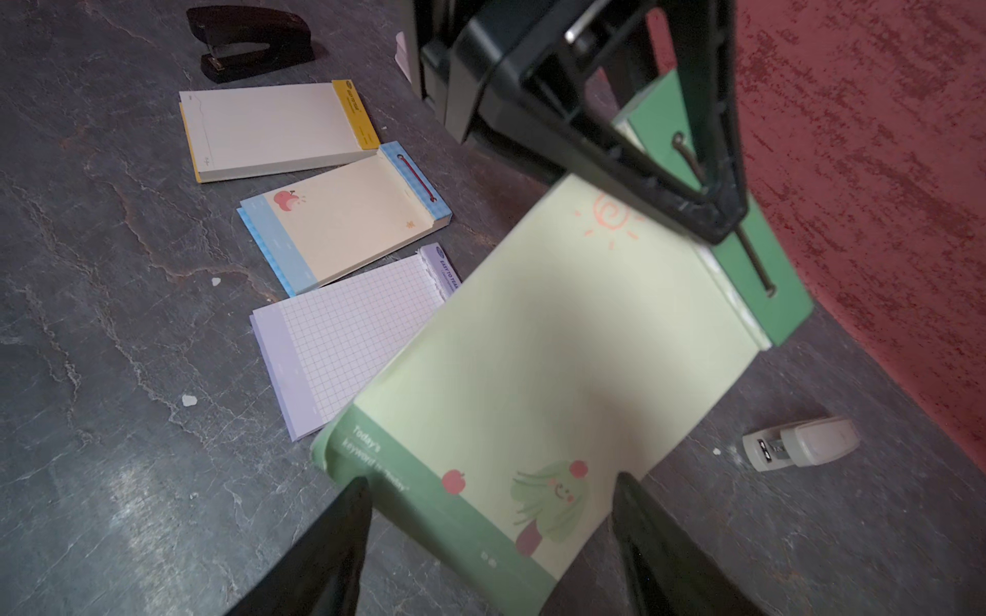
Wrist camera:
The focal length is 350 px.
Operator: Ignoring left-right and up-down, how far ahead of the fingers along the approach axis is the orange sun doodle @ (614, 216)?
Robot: ~3.8 cm.
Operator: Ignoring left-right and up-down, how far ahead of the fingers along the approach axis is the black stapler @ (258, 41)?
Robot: ~33.7 cm.
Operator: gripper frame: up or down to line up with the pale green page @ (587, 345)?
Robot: Up.
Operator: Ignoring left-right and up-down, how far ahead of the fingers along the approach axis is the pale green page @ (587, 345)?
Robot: ~2.8 cm.
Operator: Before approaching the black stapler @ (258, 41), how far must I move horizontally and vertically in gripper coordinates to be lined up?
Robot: Left: 22.3 cm, up: 14.8 cm.
